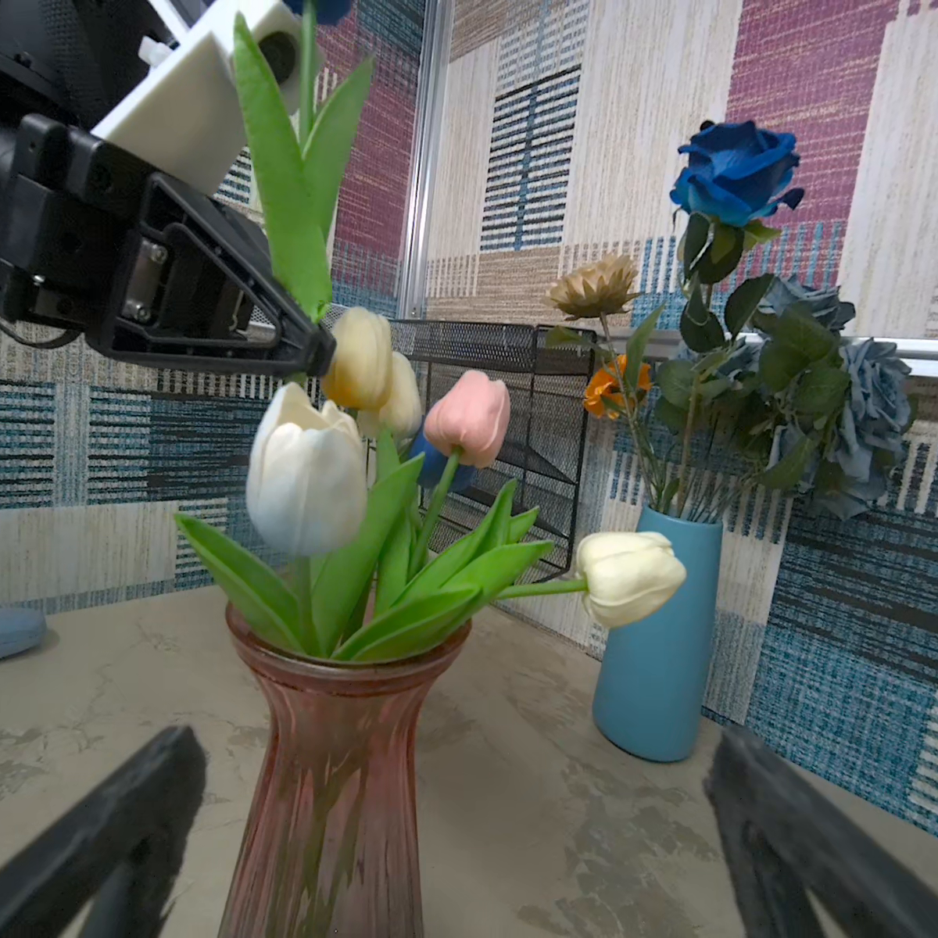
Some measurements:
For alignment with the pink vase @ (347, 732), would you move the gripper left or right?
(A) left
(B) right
A
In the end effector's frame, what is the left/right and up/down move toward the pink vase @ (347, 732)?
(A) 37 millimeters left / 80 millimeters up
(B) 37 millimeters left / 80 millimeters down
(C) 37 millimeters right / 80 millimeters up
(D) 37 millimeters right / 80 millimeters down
B
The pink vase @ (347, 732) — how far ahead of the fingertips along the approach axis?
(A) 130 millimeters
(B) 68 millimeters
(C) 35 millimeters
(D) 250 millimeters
B
